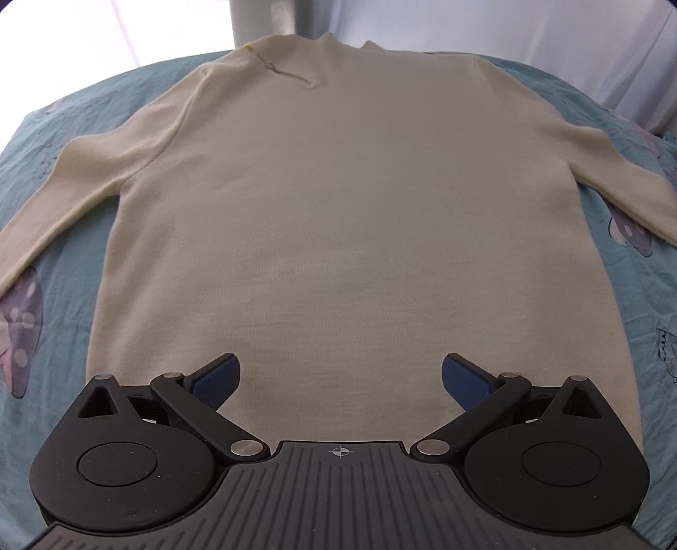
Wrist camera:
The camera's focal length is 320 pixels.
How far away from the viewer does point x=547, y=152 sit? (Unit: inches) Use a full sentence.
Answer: From the viewpoint of this photo, point x=547, y=152 is 9.1 inches away.
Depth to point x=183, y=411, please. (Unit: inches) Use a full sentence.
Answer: The distance between the lens and point x=183, y=411 is 2.8 inches.
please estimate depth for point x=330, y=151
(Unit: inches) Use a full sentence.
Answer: Point x=330, y=151 sits 8.8 inches from the camera.
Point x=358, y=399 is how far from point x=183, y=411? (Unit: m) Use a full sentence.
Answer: The real-world distance between point x=183, y=411 and point x=358, y=399 is approximately 0.098 meters.
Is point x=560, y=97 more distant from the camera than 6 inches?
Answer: Yes
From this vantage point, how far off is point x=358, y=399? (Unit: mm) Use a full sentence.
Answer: In camera coordinates, point x=358, y=399 has a depth of 152 millimeters.
